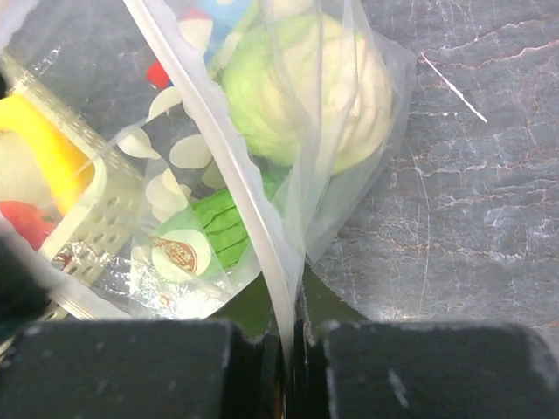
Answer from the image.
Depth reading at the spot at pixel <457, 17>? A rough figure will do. around 27 cm
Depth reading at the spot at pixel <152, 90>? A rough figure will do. around 30 cm
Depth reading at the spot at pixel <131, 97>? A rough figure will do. around 30 cm
